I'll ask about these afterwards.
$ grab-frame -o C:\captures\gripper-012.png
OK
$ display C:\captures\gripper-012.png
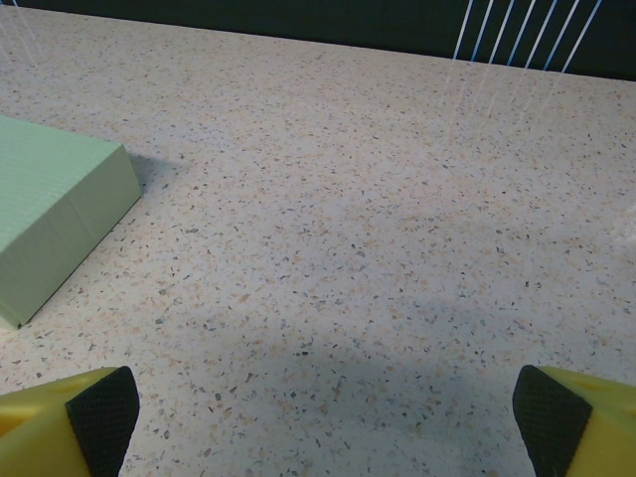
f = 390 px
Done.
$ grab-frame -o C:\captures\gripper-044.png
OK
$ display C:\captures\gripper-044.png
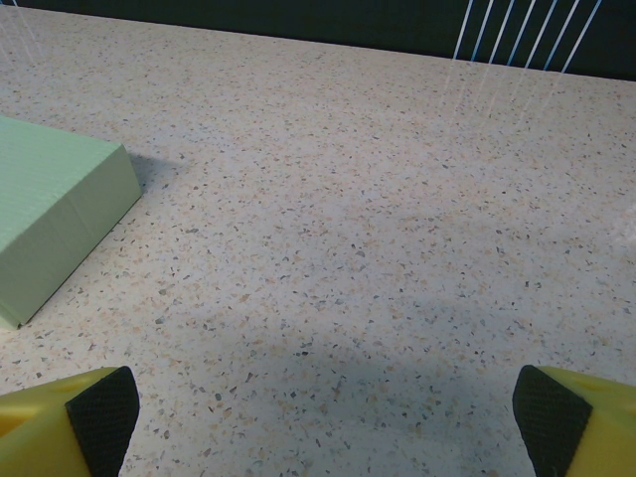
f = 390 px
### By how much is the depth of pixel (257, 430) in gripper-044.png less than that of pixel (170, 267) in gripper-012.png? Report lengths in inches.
2.1 in

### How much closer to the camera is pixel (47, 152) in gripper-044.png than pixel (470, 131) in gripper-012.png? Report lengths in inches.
3.9 in

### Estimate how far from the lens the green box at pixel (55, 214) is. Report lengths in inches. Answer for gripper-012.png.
7.6 in

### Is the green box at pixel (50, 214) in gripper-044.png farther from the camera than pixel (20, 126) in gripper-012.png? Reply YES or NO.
NO

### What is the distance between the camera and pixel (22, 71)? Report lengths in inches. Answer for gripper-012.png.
13.8 in

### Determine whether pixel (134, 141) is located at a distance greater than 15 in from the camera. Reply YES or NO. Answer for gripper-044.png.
NO

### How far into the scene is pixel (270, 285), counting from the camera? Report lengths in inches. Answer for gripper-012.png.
8.3 in

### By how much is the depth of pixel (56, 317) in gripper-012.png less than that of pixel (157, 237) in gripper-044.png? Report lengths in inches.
1.4 in

